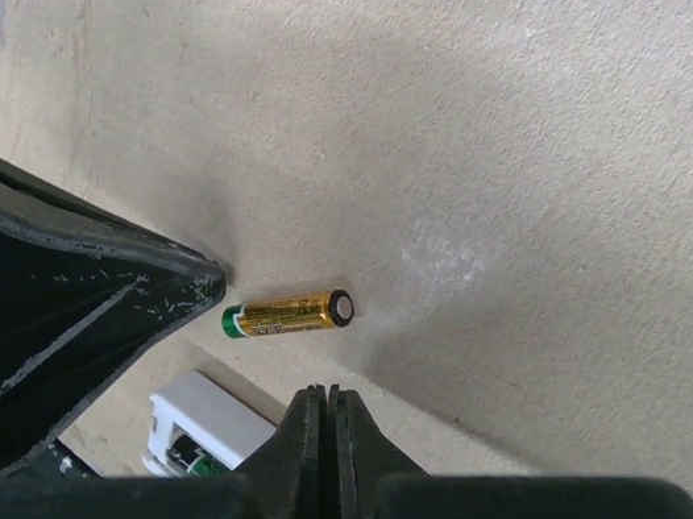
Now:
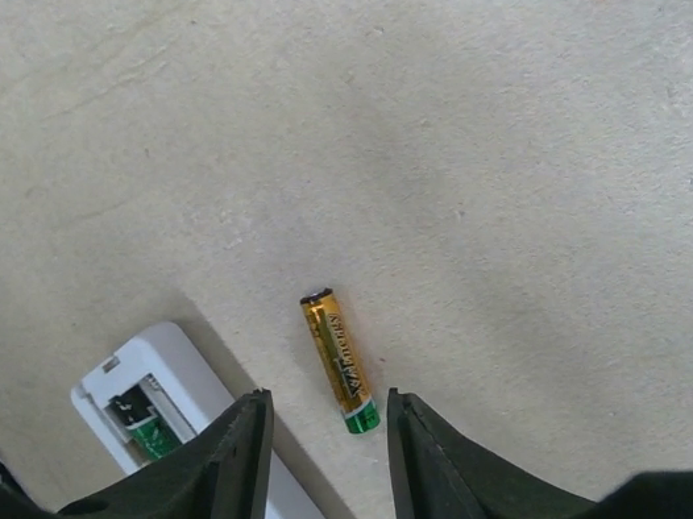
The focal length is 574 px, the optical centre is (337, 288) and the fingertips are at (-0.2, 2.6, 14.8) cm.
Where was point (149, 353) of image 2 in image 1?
[167, 404]
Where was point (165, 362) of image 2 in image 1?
[184, 413]
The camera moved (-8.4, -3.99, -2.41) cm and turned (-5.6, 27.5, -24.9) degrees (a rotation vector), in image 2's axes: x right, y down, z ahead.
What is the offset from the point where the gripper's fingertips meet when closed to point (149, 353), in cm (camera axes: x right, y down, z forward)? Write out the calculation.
Same point in image 1: (167, 404)
Lens distortion: small
Without the rotation = (167, 404) rotated by (5.6, -27.5, 24.9) degrees = (-240, 194)
Disparity in x = -240 − 149 = -389 px
Pixels from centre = -240 − 337 = -577 px
Depth = (focal length × move right − pixels from centre × move ahead) ÷ disparity = (574 × (-8.4) − (-577) × (-2.41)) ÷ (-389) = (-4821.6 − 1390.57) ÷ (-389) = -6212.17 ÷ (-389) = 16.0 cm
Right of the camera = (x − centre x) × depth ÷ focal length = (149 − 337) × 16.0 ÷ 574 = -5.2 cm
Down from the camera = (y − centre y) × depth ÷ focal length = (353 − 288) × 16.0 ÷ 574 = 1.8 cm
Offset = (right, down, depth) − fingertips = (-5.2, 1.8, 16.0) − (-0.2, 2.6, 14.8) = (-5.0, -0.8, 1.2) cm
Between the fingers? no
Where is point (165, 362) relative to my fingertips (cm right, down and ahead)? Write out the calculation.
Same point in image 1: (184, 413)
Lens distortion: small
Without the rotation = (184, 413) rotated by (5.6, -27.5, 24.9) degrees = (-217, 215)
Disparity in x = -217 − 165 = -382 px
Pixels from centre = -217 − 337 = -554 px
Depth = (focal length × move right − pixels from centre × move ahead) ÷ disparity = (574 × (-8.4) − (-554) × (-2.41)) ÷ (-382) = (-4821.6 − 1335.14) ÷ (-382) = -6156.74 ÷ (-382) = 16.1 cm
Right of the camera = (x − centre x) × depth ÷ focal length = (165 − 337) × 16.1 ÷ 574 = -4.8 cm
Down from the camera = (y − centre y) × depth ÷ focal length = (362 − 288) × 16.1 ÷ 574 = 2.1 cm
Offset = (right, down, depth) − fingertips = (-4.8, 2.1, 16.1) − (-0.2, 2.6, 14.8) = (-4.6, -0.5, 1.3) cm
Between the fingers? maybe
